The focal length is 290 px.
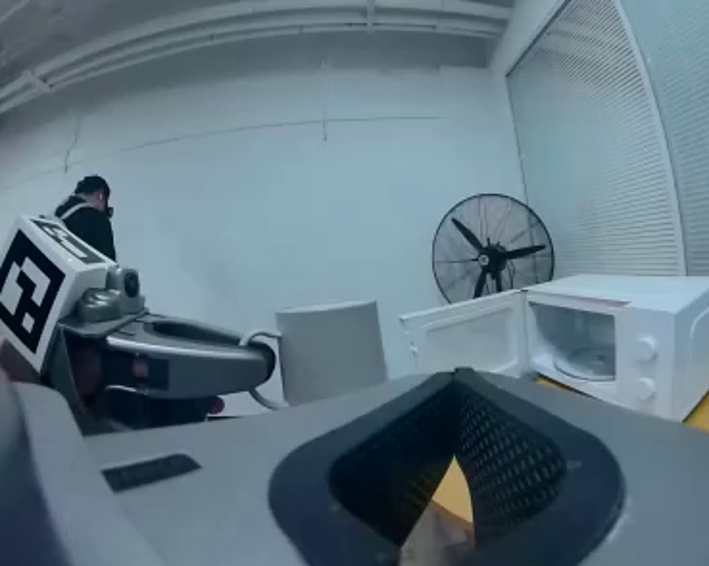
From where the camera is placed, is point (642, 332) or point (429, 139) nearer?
point (642, 332)

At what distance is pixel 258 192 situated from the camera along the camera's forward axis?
2.02 m

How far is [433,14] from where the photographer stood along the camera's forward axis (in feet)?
4.69

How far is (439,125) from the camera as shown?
1.85 m

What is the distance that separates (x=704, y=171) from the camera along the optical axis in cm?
43.3

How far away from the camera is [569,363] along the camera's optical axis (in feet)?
2.05

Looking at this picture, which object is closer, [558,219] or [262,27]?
[558,219]

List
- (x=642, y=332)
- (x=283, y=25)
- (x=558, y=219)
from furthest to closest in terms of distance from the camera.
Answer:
(x=283, y=25)
(x=558, y=219)
(x=642, y=332)

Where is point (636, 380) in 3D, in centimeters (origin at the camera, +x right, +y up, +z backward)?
(47.5, -20.6, -35.6)

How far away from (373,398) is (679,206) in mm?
1204

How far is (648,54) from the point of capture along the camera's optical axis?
48.3 cm

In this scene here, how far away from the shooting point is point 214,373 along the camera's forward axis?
191mm

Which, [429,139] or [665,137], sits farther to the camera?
[429,139]

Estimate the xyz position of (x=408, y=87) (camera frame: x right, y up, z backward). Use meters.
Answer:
(0.325, 1.466, -1.869)

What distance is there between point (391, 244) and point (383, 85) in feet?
4.00

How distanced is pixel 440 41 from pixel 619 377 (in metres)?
2.61

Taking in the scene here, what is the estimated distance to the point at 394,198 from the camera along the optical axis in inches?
75.35

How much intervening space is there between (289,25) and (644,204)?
228.8 centimetres

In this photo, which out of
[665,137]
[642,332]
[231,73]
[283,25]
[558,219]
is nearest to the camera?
[642,332]

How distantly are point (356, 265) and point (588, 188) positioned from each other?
4.828 ft

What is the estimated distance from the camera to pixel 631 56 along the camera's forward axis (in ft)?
1.85

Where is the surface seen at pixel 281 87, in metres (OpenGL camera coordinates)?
(-0.636, 1.417, -1.961)

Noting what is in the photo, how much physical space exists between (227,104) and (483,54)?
2092 mm
